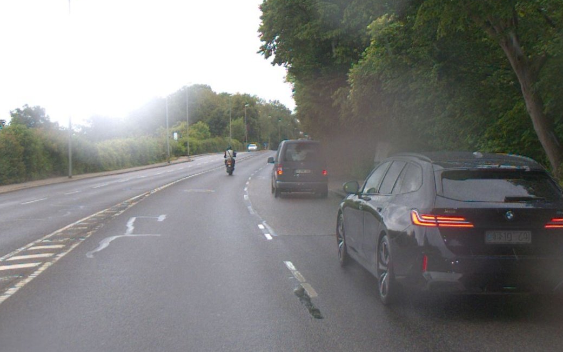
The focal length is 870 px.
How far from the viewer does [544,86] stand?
1930 cm

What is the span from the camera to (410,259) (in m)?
7.69

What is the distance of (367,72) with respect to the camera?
29715 millimetres

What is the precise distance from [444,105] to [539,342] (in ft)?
56.8

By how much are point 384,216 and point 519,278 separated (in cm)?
125

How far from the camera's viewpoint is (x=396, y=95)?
2917 centimetres

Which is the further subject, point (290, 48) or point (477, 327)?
point (290, 48)

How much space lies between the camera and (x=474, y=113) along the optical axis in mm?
23491

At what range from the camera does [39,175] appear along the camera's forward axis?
4777 centimetres

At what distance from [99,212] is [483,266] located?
45.1 feet

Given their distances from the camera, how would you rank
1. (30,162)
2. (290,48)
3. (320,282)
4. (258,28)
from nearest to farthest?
(320,282), (30,162), (258,28), (290,48)

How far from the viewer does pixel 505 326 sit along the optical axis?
752 cm

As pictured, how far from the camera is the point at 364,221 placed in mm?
7579

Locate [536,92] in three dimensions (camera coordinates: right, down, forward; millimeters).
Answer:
(5591, -1747, 19329)

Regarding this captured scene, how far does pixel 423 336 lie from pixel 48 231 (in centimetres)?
980

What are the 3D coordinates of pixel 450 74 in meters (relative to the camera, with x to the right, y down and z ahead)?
(4.40, -2.53, 22.89)

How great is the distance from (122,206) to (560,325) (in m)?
16.0

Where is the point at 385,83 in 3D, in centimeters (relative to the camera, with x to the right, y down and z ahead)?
(346, -294, 2913)

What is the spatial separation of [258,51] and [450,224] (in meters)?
44.8

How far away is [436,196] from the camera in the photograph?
7.64m

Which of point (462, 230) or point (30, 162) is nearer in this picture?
point (462, 230)

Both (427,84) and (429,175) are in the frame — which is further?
(427,84)

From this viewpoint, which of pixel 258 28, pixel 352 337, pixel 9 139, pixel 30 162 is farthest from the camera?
pixel 258 28
